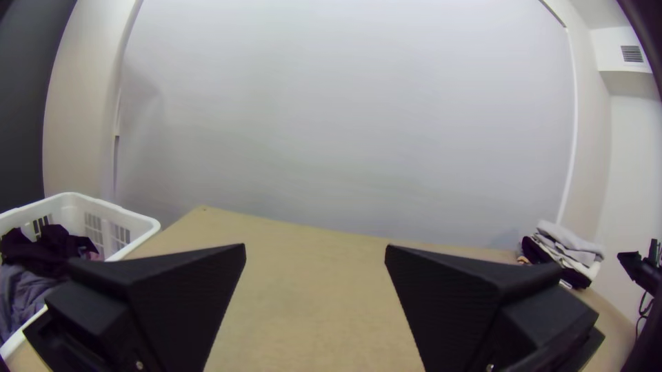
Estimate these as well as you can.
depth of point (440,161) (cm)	63.0
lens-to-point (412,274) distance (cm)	8.3
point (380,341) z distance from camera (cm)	23.4
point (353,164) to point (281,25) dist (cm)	43.5
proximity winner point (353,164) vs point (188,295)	point (188,295)
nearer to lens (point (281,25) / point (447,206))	point (281,25)
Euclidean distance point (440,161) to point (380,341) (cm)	56.1
